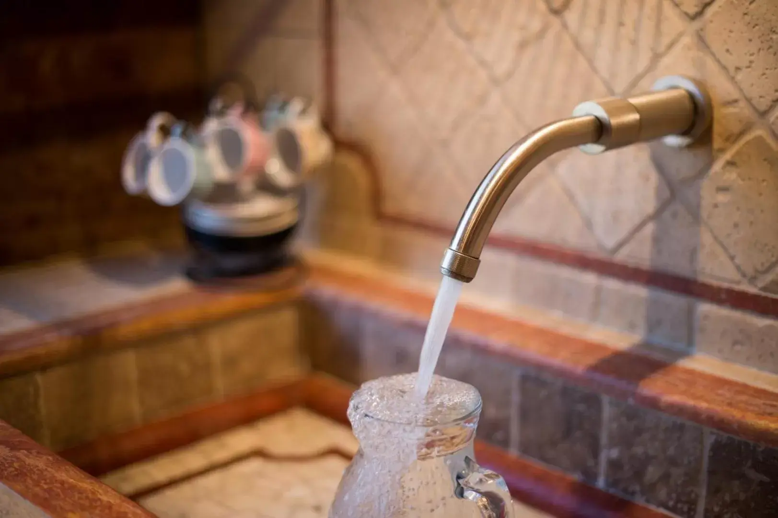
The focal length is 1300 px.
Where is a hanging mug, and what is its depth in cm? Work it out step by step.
Position in the image: (297, 150)
Edges: (276, 188), (317, 114)
Span in pixels = √((317 - 276)² + (188 - 114)²) = 85 px
True span ≈ 8.5 cm
Distance = focal length · true span / span in pixels = 1300 · 8.5 / 85 = 130.0 cm
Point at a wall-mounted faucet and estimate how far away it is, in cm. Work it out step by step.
Position in the image: (592, 136)
Edges: (440, 264), (697, 82)
Span in pixels = √((697 - 440)² + (264 - 82)²) = 315 px
True span ≈ 24.0 cm
Distance = focal length · true span / span in pixels = 1300 · 24.0 / 315 = 99.0 cm
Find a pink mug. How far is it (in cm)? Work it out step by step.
Position in the image: (238, 145)
Edges: (229, 107), (247, 182)
Span in pixels = √((247 - 229)² + (182 - 107)²) = 77 px
True span ≈ 7.6 cm
Distance = focal length · true span / span in pixels = 1300 · 7.6 / 77 = 128.3 cm
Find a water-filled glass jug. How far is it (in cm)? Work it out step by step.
Position in the image: (418, 455)
Edges: (349, 417), (513, 508)
Span in pixels = √((513 - 349)² + (508 - 417)²) = 188 px
True span ≈ 13.2 cm
Distance = focal length · true span / span in pixels = 1300 · 13.2 / 188 = 91.3 cm
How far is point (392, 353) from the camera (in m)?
1.248
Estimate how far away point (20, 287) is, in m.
1.333
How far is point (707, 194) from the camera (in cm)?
108.0
